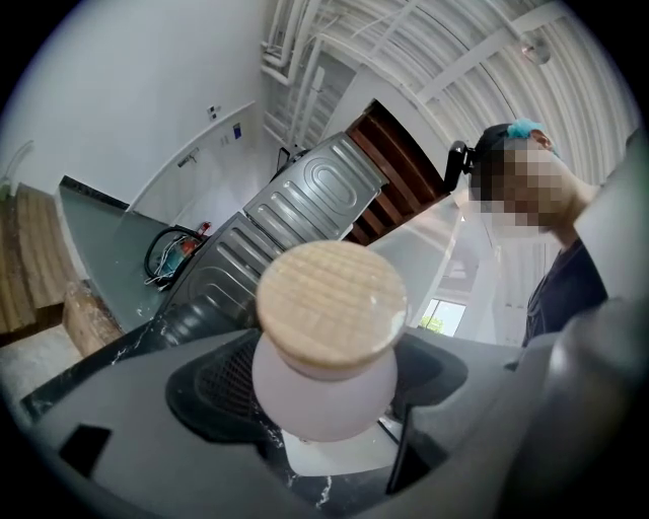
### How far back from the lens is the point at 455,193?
Around 3.9 feet.

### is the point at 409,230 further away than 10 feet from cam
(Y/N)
N.

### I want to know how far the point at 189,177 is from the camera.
Around 5.1 feet.

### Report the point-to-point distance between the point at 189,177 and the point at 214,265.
Around 6.5 feet.

